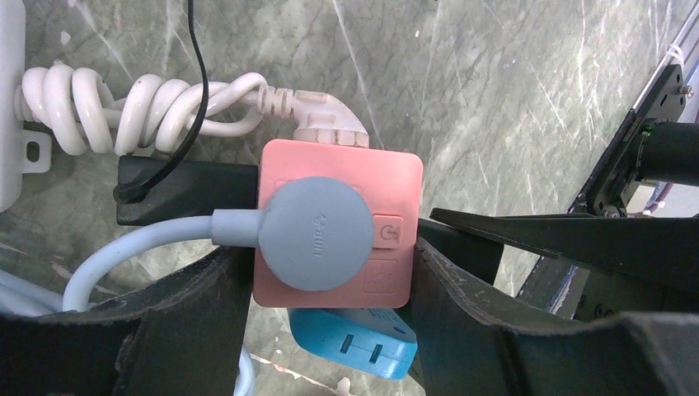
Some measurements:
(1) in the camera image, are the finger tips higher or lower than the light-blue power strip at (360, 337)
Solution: higher
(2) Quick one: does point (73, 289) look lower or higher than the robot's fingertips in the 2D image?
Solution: lower
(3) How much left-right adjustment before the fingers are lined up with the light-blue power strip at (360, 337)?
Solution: 1 centimetre to the right
